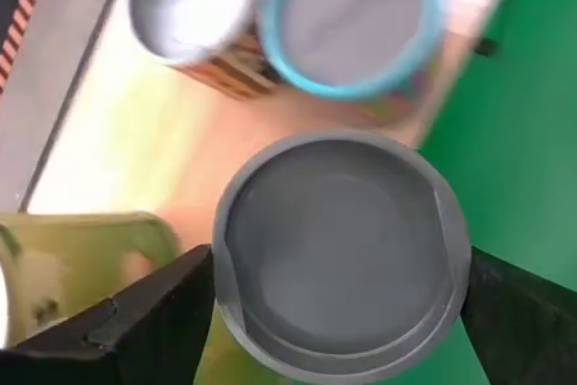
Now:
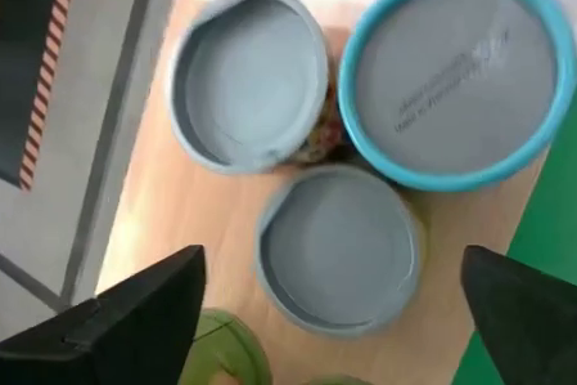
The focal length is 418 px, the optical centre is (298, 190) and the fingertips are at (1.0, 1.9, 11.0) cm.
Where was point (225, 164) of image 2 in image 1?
[163, 55]
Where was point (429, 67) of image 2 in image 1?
out of view
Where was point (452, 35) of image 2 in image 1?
out of view
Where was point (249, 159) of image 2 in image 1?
[186, 54]
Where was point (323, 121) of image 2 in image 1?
[252, 31]
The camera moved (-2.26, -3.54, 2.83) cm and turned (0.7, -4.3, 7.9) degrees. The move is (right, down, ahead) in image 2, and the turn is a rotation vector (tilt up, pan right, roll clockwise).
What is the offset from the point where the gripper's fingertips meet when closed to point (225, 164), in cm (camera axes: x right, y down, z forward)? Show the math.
In image 1: (163, 55)
Lens distortion: small
Corrected for the turn = (163, 55) rotated by (-0.7, 4.3, -7.9) degrees = (181, 81)
Shift in y = 81 − 164 = -83 px
Pixels from centre = 81 − 190 = -109 px
Depth = (focal length × move down − pixels from centre × move ahead) ÷ shift = (418 × (-3.54) − (-109) × 2.83) ÷ (-83) = (-1479.72 − (-308.47)) ÷ (-83) = -1171.25 ÷ (-83) = 14.1 cm
Right of the camera = (x − centre x) × depth ÷ focal length = (225 − 298) × 14.1 ÷ 418 = -2.5 cm
Down from the camera = (y − centre y) × depth ÷ focal length = (164 − 190) × 14.1 ÷ 418 = -0.9 cm
Offset = (right, down, depth) − fingertips = (-2.5, -0.9, 14.1) − (1.0, 1.9, 11.0) = (-3.5, -2.8, 3.1) cm
Between the fingers? no
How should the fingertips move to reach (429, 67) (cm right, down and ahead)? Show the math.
In image 1: out of view, so can't triangulate
Depth by eye ≈ 12.0 cm
Right of the camera = (x − centre x) × depth ÷ focal length = (429 − 298) × 12.0 ÷ 418 = 3.8 cm
Down from the camera = (y − centre y) × depth ÷ focal length = (67 − 190) × 12.0 ÷ 418 = -3.5 cm
Offset = (right, down, depth) − fingertips = (3.8, -3.5, 12.0) − (1.0, 1.9, 11.0) = (2.8, -5.4, 1.0) cm
Between the fingers? no
